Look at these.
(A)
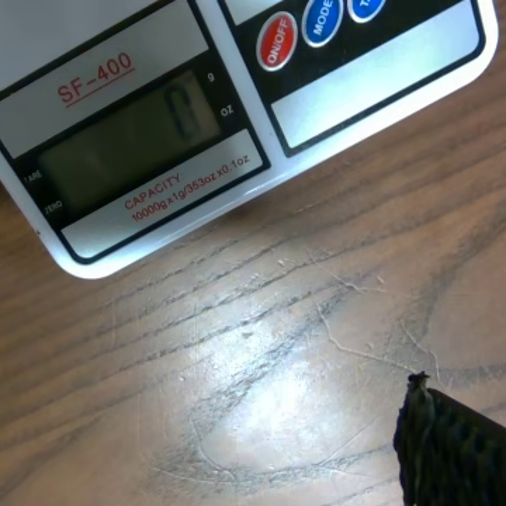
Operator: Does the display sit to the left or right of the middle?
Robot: Left
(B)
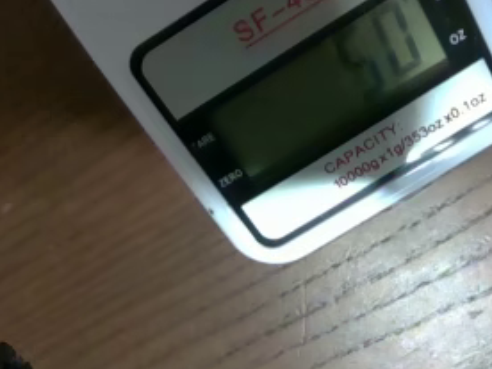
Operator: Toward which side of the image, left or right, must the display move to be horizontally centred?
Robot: Left
